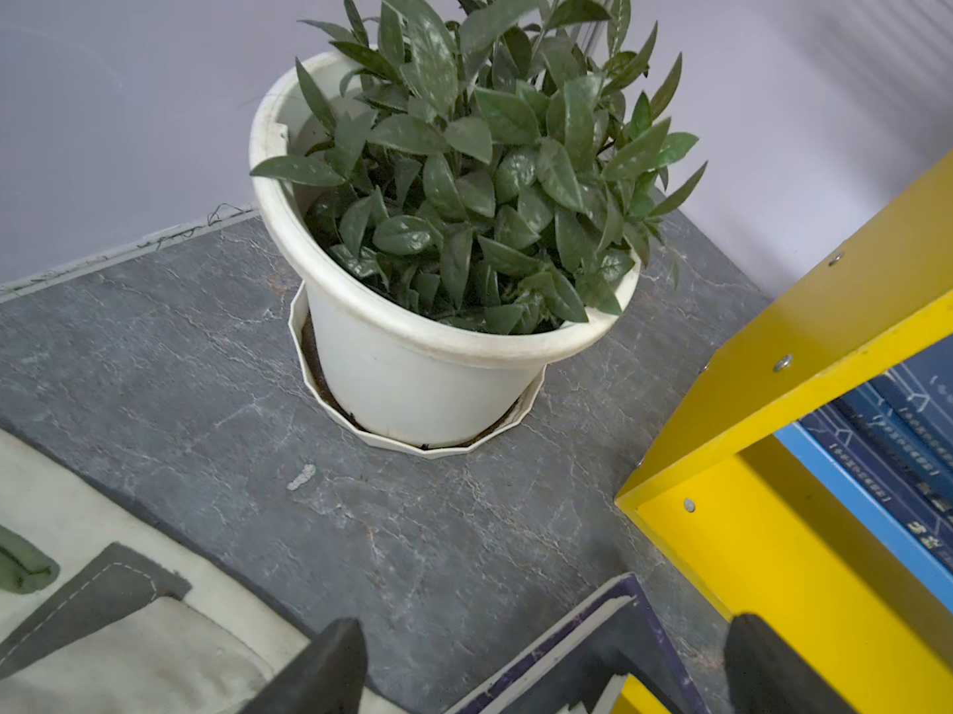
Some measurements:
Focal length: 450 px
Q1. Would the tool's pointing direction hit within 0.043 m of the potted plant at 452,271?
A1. no

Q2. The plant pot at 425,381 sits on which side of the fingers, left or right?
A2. Left, judging by the image.

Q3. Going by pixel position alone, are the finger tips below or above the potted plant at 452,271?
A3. In the photo, the finger tips are below the potted plant at 452,271.

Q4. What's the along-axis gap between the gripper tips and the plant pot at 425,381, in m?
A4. Approx. 0.120 m.

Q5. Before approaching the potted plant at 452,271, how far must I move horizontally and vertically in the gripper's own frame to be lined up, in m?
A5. It's 0.028 m left and 0.052 m up.

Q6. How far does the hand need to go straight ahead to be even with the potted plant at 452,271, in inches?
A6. Something like 4.0 in.

